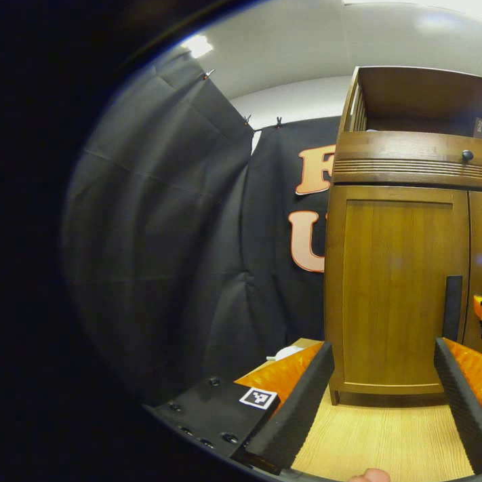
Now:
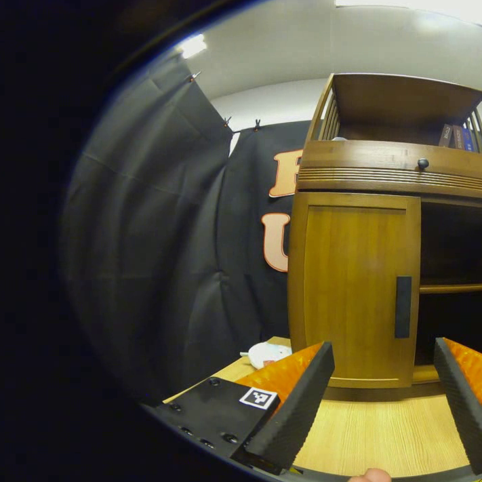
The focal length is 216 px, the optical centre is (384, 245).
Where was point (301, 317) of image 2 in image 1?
[339, 320]
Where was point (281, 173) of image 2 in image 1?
[308, 170]
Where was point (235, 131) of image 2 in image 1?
[256, 129]
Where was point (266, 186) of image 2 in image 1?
[292, 183]
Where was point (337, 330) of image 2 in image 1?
[378, 333]
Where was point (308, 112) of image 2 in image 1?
[331, 109]
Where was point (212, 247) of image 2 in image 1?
[236, 247]
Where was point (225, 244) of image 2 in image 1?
[250, 244]
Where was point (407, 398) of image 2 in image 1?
[443, 403]
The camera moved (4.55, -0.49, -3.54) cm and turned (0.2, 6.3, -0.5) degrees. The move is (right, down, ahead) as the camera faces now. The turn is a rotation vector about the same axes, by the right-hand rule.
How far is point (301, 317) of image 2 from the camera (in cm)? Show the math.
Match in image 1: (339, 320)
Lens distortion: too large to triangulate
Depth by eye ~ 42.9 cm
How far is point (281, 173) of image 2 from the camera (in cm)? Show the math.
Match in image 1: (308, 170)
Lens distortion: too large to triangulate
Depth by eye ~ 100.4 cm
